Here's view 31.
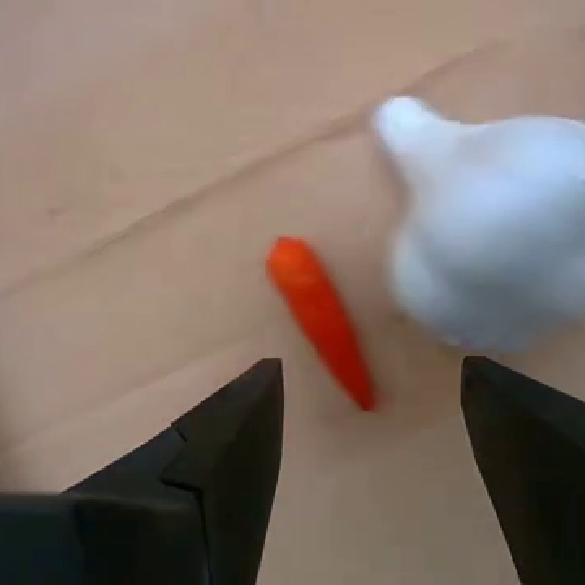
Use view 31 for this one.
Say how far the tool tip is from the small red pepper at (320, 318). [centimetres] 4.1 cm
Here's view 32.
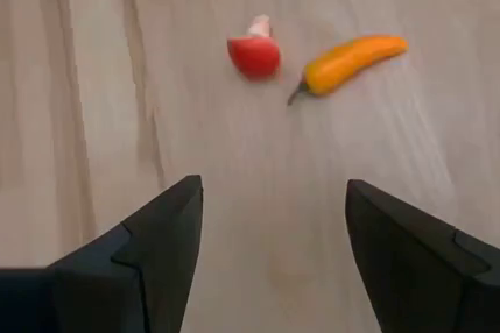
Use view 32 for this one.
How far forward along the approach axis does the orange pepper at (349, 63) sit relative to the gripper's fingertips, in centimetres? 8.2 cm
